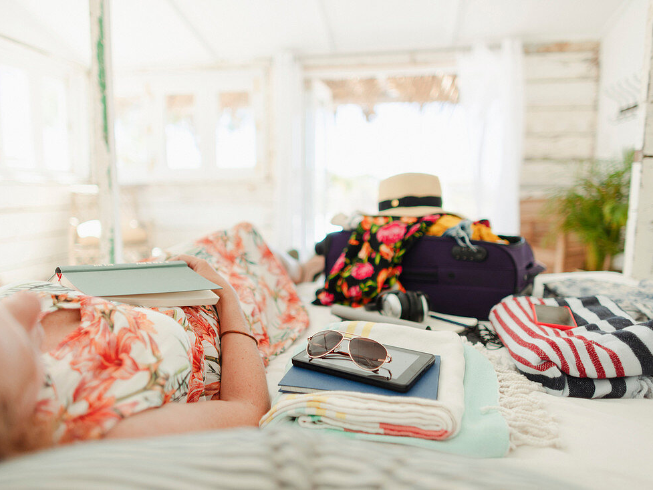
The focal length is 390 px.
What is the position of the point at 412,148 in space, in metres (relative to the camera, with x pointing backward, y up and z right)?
(-4.99, 1.21, 1.07)

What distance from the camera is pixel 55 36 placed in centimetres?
338

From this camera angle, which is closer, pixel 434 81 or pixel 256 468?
pixel 256 468

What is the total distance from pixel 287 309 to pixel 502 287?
0.79 meters

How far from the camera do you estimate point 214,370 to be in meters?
0.86

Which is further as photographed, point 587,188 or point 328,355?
point 587,188

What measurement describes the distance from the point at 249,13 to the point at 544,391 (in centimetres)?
344

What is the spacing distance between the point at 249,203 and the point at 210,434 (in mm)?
3910

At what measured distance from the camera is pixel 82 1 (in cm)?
302

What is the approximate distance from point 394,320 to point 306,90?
352 centimetres

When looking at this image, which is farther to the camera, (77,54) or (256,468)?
(77,54)

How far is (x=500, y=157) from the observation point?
11.7 feet

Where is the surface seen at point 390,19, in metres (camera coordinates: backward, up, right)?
(-3.32, 1.89, 0.53)

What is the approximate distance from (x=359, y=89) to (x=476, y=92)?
1.63m

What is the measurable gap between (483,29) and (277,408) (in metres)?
3.80

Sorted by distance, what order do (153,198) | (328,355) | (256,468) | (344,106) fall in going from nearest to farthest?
(256,468) < (328,355) < (153,198) < (344,106)

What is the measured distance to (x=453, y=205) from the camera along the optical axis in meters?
4.64

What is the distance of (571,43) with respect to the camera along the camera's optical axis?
3627mm

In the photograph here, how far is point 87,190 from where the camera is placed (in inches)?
144

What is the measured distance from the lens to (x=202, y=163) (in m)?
4.18

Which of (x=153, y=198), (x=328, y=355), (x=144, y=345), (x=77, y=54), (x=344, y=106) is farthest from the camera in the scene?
(x=344, y=106)

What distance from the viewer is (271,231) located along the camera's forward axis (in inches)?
165

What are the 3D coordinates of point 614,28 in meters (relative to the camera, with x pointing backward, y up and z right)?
(-3.36, 1.80, 2.39)
